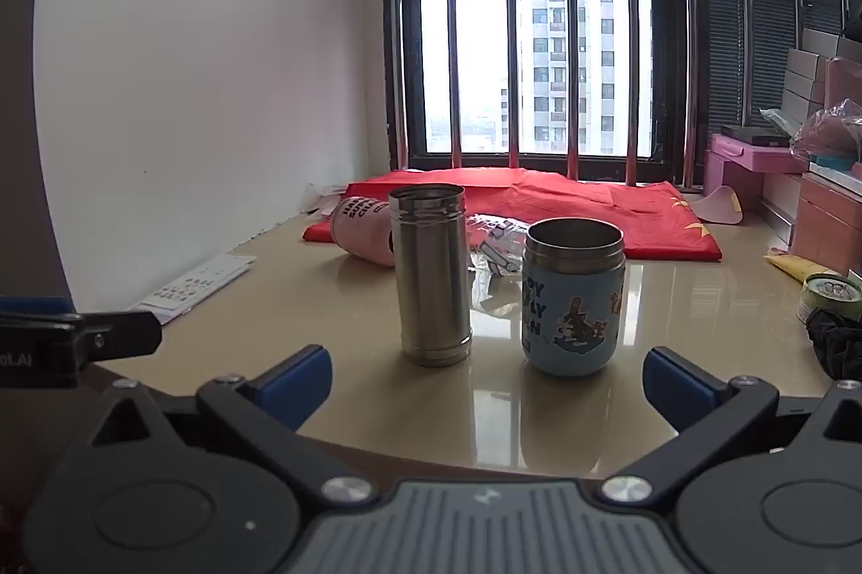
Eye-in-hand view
Left/right direction to push the plastic wrapper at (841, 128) to the blue cartoon cup: left.
Sliding the plastic wrapper over to the blue cartoon cup would move it in the image in this vertical direction: down.
Pushing the plastic wrapper to the blue cartoon cup moves it, in depth from the camera, closer
